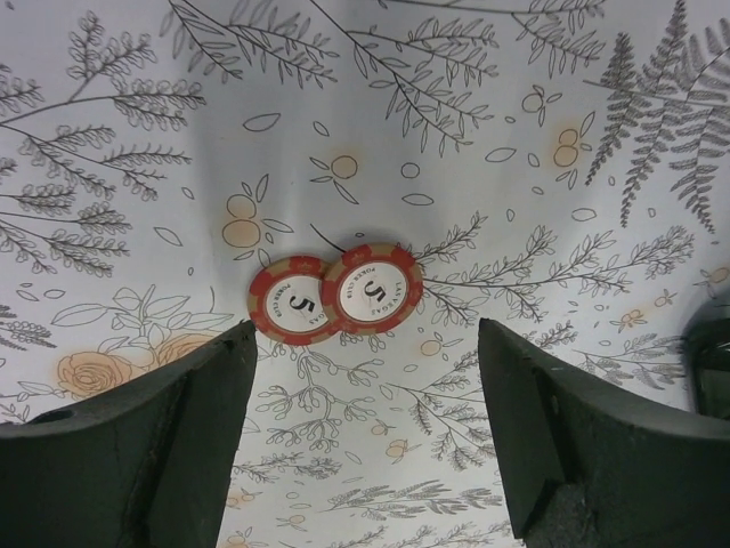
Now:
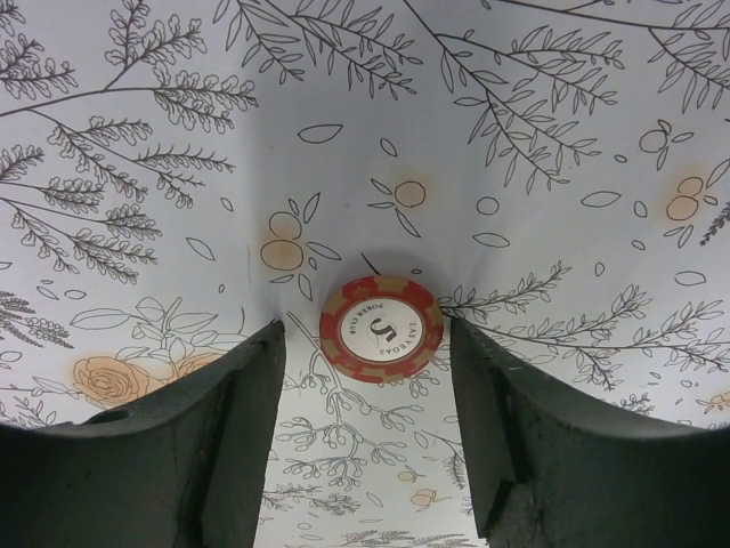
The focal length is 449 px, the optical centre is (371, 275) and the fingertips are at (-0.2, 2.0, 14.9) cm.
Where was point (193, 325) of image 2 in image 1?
[168, 310]
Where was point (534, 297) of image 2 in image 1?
[461, 246]
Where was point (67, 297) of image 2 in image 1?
[47, 297]
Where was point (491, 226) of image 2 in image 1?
[416, 188]
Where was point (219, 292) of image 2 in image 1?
[189, 275]
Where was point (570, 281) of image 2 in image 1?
[489, 228]
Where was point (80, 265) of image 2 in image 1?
[57, 265]
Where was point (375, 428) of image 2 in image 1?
[344, 386]
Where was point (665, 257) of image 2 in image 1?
[560, 198]
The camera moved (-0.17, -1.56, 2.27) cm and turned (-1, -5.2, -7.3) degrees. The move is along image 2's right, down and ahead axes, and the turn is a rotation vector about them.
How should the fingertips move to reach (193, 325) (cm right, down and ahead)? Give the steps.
Match in image 1: (168, 310)
Lens distortion: small
With the camera's turn undone = (168, 310) rotated by (1, 5.2, 7.3) degrees = (213, 278)
Parallax in y = 278 - 325 = -47 px
Pixels from centre = 278 - 275 = 3 px
Depth = (focal length * move down - pixels from centre * move ahead) / parallax = (449 * (-1.56) - 3 * 2.27) / (-47) = (-700.44 - 6.81) / (-47) = -707.25 / (-47) = 15.0 cm
Right of the camera = (x - centre x) * depth / focal length = (193 - 371) * 15.0 / 449 = -5.9 cm
Down from the camera = (y - centre y) * depth / focal length = (325 - 275) * 15.0 / 449 = 1.7 cm
From the fingertips = (right, down, depth) - fingertips = (-5.9, 1.7, 15.0) - (-0.2, 2.0, 14.9) = (-5.7, -0.3, 0.1) cm
Between the fingers? no
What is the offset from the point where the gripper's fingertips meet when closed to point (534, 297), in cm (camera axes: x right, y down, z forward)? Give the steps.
Match in image 1: (461, 246)
Lens distortion: small
With the camera's turn undone = (461, 246) rotated by (1, 5.2, 7.3) degrees = (508, 252)
Parallax in y = 252 - 297 = -45 px
Pixels from centre = 252 - 275 = -23 px
Depth = (focal length * move down - pixels from centre * move ahead) / parallax = (449 * (-1.56) - (-23) * 2.27) / (-45) = (-700.44 - (-52.21)) / (-45) = -648.23 / (-45) = 14.4 cm
Right of the camera = (x - centre x) * depth / focal length = (534 - 371) * 14.4 / 449 = 5.2 cm
Down from the camera = (y - centre y) * depth / focal length = (297 - 275) * 14.4 / 449 = 0.7 cm
From the fingertips = (right, down, depth) - fingertips = (5.2, 0.7, 14.4) - (-0.2, 2.0, 14.9) = (5.4, -1.3, -0.5) cm
Between the fingers? no
